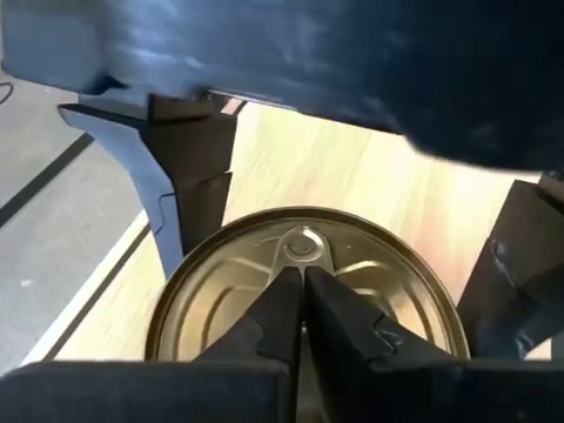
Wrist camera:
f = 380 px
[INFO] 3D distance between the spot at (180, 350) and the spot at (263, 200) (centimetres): 13.1
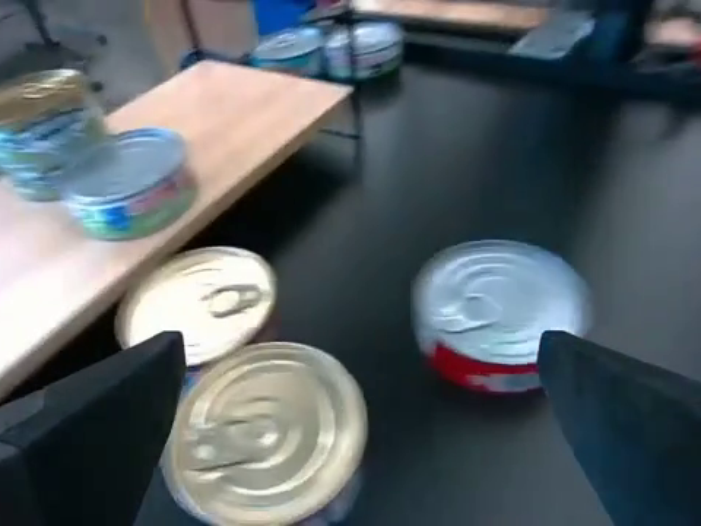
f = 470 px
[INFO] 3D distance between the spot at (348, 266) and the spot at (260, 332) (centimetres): 10.3
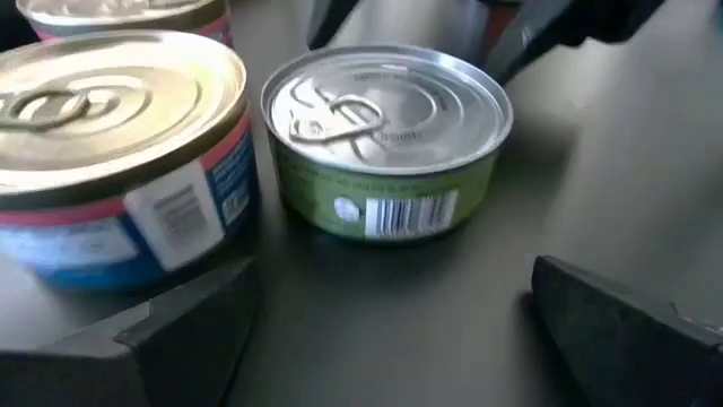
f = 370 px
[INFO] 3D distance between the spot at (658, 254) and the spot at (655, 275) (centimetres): 1.0
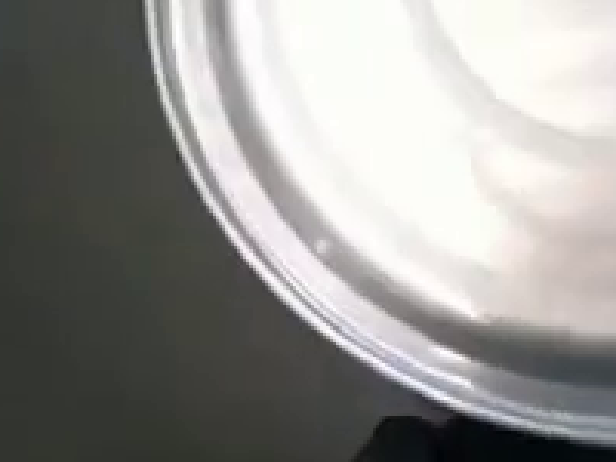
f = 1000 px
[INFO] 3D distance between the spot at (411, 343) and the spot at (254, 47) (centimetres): 3.0
